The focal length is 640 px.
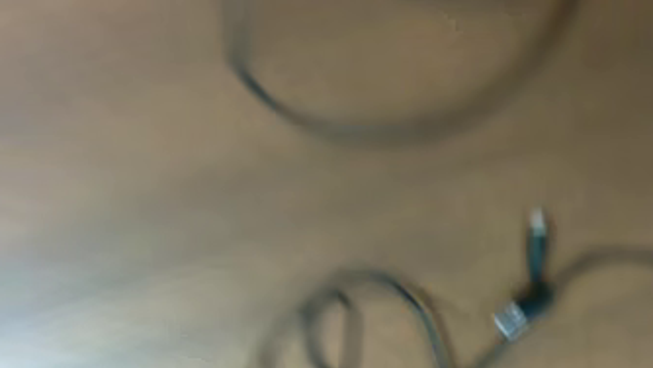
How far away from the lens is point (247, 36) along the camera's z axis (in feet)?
1.343

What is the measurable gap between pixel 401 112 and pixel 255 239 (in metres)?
0.110

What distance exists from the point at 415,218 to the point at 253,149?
0.105 meters

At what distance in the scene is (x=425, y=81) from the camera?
1.216 feet

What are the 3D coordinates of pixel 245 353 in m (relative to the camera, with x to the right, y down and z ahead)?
(-0.042, 0.090, 0.338)

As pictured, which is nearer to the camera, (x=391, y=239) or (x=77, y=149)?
(x=391, y=239)

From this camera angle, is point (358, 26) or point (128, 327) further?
point (358, 26)

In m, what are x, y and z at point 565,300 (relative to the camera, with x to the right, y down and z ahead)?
(0.122, 0.059, 0.309)

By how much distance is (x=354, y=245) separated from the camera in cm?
34.5

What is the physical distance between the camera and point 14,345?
37.1 centimetres

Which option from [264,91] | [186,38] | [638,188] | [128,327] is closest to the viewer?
[638,188]

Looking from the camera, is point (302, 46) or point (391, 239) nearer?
point (391, 239)

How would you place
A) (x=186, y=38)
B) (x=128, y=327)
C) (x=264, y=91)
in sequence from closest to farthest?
1. (x=128, y=327)
2. (x=264, y=91)
3. (x=186, y=38)

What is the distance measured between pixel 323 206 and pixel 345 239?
24mm

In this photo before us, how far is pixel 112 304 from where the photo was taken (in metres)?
0.366

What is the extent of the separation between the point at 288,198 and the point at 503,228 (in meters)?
0.121

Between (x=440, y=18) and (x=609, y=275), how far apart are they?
0.590 ft

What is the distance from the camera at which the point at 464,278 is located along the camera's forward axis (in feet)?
1.067

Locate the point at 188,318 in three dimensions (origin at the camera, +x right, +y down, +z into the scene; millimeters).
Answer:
(-74, 74, 353)

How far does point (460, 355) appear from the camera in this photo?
0.312 meters

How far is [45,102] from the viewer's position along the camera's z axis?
0.426 m

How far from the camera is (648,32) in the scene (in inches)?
13.78
